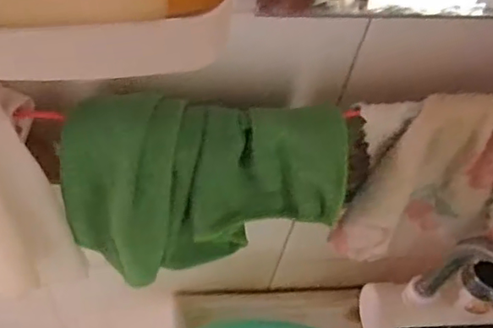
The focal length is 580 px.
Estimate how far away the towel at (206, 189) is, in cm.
38.2
